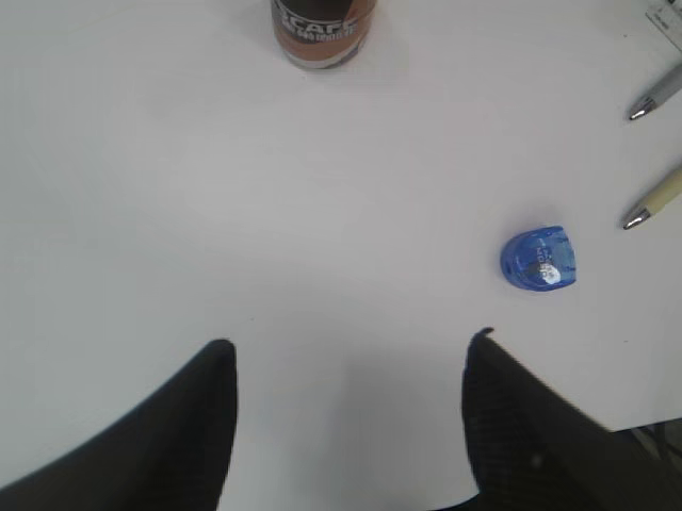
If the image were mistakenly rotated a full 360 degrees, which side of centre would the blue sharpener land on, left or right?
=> right
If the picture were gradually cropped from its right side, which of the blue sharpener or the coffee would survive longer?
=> the coffee
